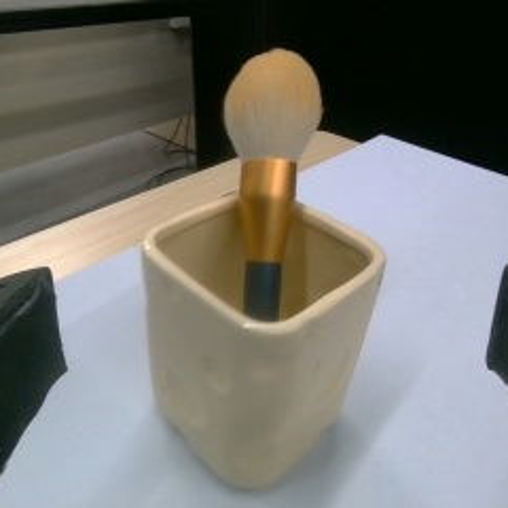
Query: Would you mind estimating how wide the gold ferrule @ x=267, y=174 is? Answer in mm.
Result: 23
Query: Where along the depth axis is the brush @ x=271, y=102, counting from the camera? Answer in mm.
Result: 191
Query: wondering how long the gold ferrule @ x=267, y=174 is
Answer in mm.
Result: 45
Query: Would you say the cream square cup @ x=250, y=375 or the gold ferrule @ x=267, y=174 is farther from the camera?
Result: gold ferrule
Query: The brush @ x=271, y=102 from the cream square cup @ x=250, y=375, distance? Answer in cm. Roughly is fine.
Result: 11
